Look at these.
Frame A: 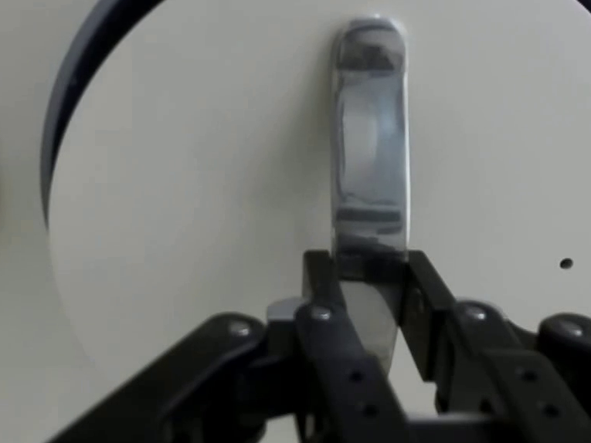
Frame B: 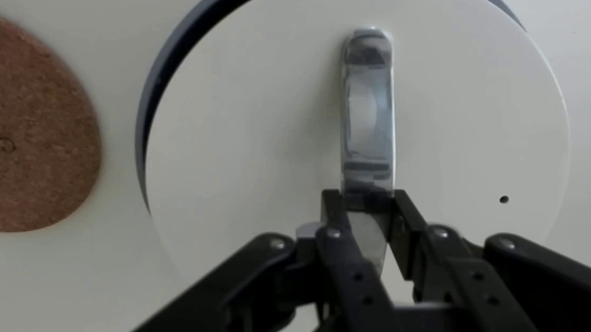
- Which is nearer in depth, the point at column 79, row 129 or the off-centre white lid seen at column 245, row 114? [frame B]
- the off-centre white lid seen at column 245, row 114
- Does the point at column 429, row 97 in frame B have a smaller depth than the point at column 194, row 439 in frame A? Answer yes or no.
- no
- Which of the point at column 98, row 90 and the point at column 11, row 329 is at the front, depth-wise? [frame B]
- the point at column 98, row 90
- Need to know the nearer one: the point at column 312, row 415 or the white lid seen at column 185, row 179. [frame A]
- the point at column 312, row 415
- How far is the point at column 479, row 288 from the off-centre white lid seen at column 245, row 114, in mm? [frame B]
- 125 mm
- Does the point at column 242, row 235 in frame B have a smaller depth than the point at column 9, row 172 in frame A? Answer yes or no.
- yes
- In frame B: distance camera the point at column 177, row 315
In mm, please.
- 89 mm
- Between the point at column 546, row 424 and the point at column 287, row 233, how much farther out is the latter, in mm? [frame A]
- 110 mm
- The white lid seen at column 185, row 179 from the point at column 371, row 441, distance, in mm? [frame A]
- 126 mm
